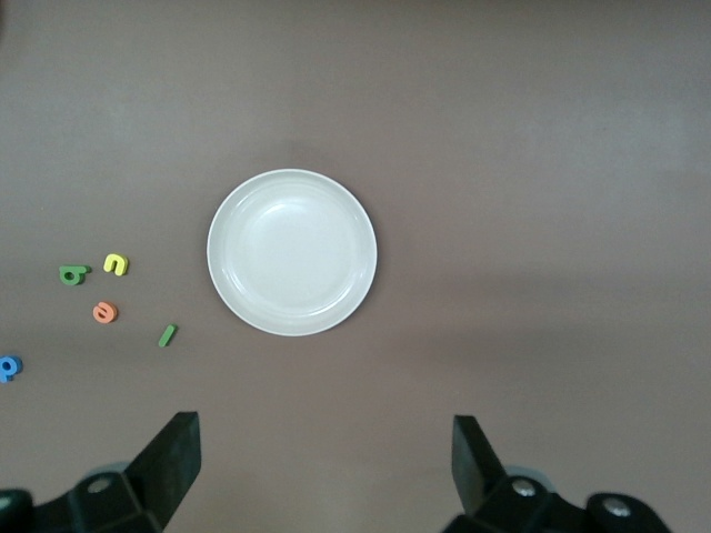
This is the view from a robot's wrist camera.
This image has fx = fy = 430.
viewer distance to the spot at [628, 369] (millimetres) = 569
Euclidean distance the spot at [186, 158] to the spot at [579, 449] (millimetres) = 640
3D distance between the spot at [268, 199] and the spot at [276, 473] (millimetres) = 370
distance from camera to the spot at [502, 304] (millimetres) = 549
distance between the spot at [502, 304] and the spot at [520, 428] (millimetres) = 176
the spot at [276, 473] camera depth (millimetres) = 584
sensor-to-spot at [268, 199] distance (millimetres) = 510
